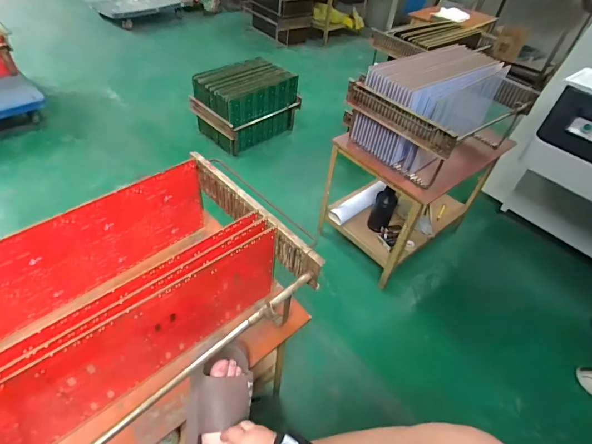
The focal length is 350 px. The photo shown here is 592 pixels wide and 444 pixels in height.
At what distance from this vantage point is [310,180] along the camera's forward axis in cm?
185.8

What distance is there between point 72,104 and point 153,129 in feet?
1.699

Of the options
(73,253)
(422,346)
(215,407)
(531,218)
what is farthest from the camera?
(531,218)

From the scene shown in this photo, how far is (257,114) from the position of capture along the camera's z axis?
2.039m

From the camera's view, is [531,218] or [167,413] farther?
[531,218]

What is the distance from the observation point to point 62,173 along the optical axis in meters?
1.789

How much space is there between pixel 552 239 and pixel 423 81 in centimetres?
109.5

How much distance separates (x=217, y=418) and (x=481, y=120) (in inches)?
53.67

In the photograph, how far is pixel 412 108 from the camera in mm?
1072

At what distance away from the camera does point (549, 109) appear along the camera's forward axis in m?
1.276

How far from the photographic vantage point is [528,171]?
161.9 centimetres

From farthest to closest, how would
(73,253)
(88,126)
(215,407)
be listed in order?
(88,126)
(73,253)
(215,407)

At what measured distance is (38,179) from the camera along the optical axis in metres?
1.766

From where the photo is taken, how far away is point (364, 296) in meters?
1.591

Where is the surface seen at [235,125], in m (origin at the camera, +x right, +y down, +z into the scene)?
(-0.340, -0.544, 1.965)

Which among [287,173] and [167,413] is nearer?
[167,413]

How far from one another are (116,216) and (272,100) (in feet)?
5.068

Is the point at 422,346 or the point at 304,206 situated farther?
the point at 304,206

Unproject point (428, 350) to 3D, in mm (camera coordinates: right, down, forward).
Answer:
(507, 490, 1334)

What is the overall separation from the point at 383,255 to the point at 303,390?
0.604 meters

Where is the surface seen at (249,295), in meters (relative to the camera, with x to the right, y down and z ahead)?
(-0.099, 0.158, 0.747)

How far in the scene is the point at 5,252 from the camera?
0.583 metres

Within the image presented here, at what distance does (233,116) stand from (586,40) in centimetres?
166.3
